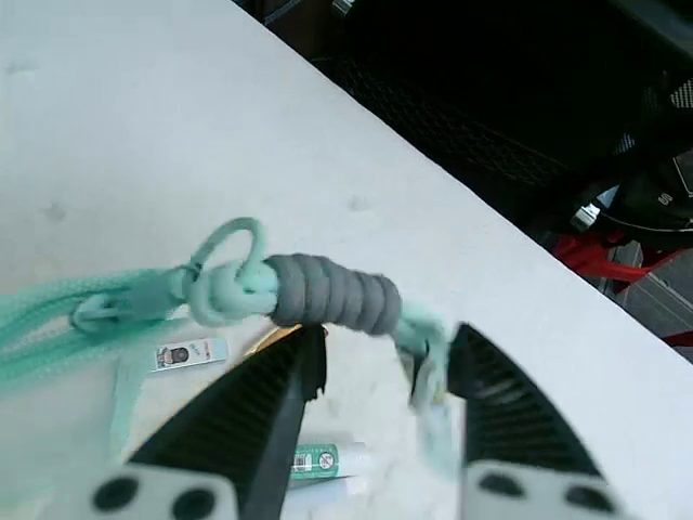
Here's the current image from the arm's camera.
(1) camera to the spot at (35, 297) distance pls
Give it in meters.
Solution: About 0.30 m.
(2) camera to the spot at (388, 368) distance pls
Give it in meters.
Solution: About 0.37 m.
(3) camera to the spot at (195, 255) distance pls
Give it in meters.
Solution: About 0.33 m.
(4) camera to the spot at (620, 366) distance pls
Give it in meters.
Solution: About 0.46 m.
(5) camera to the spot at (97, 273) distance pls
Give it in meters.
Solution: About 0.32 m.
